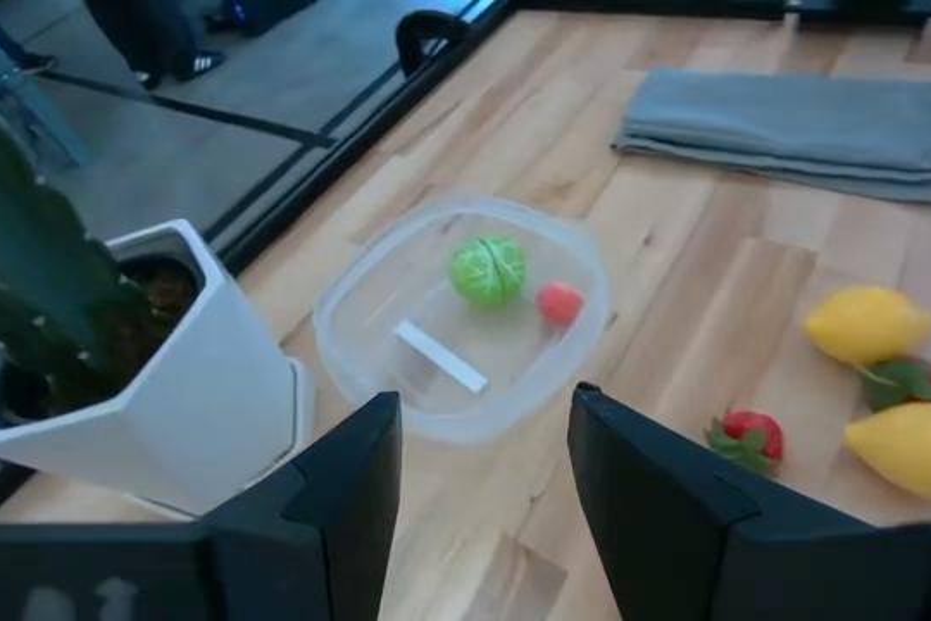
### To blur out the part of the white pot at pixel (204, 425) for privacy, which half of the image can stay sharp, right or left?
right

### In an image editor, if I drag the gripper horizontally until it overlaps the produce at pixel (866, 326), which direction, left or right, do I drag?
right

